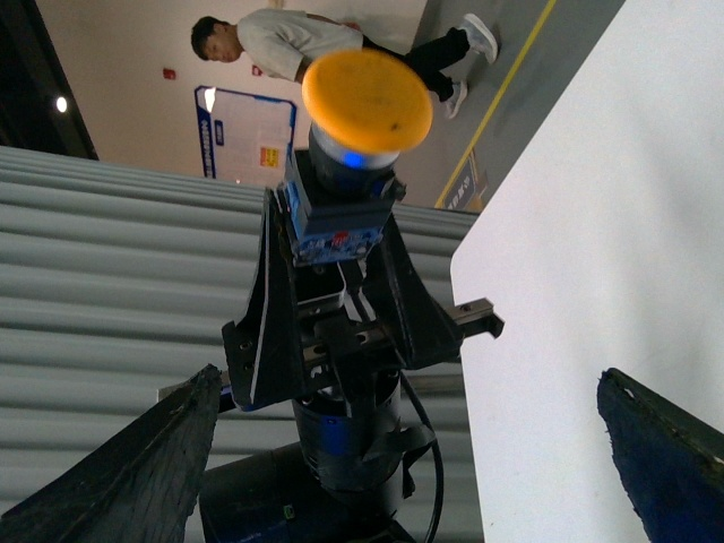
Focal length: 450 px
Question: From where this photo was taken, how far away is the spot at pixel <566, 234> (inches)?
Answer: I'd estimate 20.2 inches.

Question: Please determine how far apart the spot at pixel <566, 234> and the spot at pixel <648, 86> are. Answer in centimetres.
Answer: ~16.6 centimetres

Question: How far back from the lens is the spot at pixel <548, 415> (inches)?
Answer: The spot at pixel <548, 415> sits about 20.2 inches away.

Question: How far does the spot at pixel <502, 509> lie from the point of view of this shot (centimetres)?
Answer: 59.0 centimetres, roughly.

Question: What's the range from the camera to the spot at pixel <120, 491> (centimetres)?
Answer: Close to 6.7 centimetres.

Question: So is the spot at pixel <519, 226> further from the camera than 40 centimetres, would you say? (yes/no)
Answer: Yes.

